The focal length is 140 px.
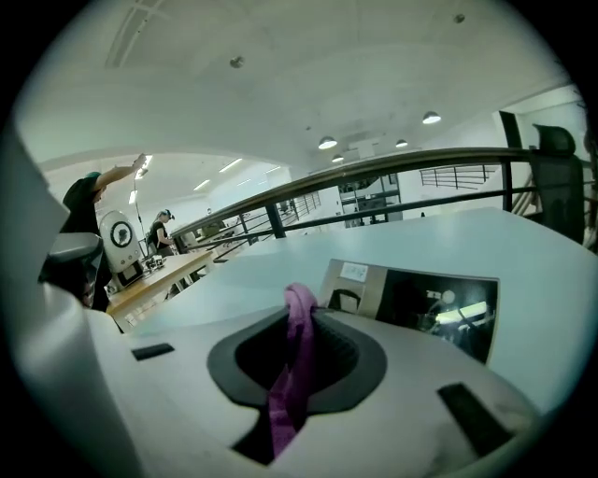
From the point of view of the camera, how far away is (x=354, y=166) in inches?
22.51

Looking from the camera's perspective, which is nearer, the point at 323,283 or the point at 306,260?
the point at 323,283

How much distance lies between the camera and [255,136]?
2.72 m

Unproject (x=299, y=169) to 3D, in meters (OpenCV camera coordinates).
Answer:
(-0.064, -2.492, 5.043)

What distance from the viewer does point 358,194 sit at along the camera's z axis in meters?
6.34

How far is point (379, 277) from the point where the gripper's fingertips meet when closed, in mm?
77

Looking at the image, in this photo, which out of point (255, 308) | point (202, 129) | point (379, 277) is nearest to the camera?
point (379, 277)

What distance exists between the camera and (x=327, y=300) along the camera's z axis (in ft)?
0.43

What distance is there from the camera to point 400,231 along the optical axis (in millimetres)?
408

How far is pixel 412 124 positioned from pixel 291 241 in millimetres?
5814

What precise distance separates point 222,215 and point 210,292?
2.461 feet

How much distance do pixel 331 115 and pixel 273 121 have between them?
1.58 m

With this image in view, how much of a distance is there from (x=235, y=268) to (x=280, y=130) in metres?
4.22

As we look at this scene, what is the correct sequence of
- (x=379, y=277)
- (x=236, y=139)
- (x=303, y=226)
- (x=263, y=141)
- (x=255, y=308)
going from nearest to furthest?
(x=379, y=277) < (x=255, y=308) < (x=303, y=226) < (x=236, y=139) < (x=263, y=141)

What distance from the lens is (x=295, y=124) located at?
3.30 metres

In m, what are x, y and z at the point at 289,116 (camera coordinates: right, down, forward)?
(-0.303, -3.014, 2.927)

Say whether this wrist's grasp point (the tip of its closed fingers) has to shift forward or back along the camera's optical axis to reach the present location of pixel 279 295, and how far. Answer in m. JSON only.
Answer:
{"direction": "forward", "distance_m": 0.174}

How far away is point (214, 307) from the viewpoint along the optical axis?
0.27 meters

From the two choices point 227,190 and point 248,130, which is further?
point 227,190

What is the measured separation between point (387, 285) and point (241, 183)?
5.71 metres

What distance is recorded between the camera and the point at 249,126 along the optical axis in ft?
8.14

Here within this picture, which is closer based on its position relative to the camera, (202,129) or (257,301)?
(257,301)

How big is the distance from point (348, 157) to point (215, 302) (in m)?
6.12

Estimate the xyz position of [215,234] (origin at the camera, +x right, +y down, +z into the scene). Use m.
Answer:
(-1.375, -0.003, 2.049)

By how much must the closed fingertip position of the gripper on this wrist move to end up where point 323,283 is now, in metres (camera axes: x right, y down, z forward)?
(0.031, -0.002, 0.037)

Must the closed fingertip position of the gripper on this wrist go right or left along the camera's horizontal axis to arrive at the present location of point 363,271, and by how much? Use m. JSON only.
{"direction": "right", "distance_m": 0.065}

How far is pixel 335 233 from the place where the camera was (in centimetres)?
57.2
